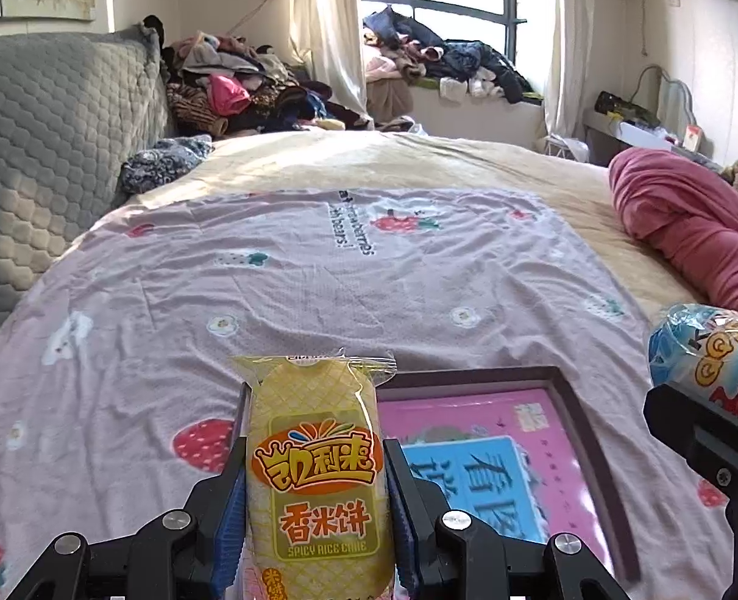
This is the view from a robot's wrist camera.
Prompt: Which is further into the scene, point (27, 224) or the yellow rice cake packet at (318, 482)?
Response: point (27, 224)

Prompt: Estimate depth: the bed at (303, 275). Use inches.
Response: around 18.8 in

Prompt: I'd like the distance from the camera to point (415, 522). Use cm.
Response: around 7.6 cm

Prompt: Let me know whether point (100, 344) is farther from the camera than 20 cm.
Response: yes

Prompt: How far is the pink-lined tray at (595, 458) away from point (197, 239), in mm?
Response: around 603 mm

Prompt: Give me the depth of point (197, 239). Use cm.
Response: around 55.5 cm

